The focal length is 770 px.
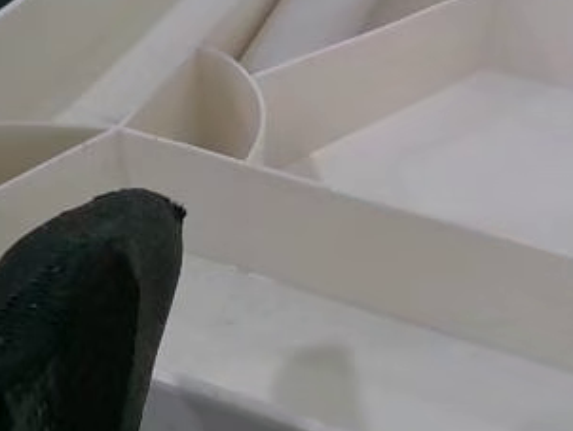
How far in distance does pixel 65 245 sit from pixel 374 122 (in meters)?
0.139

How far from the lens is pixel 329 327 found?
0.170 m

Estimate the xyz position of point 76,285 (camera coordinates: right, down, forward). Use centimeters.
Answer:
(-2.0, 0.6, 7.7)

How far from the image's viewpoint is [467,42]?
0.217 m

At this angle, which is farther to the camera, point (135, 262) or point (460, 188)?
point (460, 188)

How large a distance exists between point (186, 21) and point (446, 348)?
0.463ft

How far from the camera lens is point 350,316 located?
172 millimetres

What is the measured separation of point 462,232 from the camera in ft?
0.497

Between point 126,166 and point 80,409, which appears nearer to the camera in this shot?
point 80,409

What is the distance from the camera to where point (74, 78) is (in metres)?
0.215

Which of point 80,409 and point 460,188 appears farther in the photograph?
point 460,188

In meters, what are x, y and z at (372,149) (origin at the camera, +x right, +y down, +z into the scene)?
(0.023, -0.018, 0.202)

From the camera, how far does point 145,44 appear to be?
241 mm

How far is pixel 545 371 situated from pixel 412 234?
4.1 cm

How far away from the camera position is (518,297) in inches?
6.12

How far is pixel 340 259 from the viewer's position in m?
0.167

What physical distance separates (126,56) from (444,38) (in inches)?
3.77

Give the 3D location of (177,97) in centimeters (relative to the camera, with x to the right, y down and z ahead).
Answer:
(-2.6, -2.8, 18.4)

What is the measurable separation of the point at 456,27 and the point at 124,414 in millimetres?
160

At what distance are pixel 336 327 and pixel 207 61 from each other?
70 mm

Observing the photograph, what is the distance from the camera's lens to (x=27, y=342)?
0.069 metres
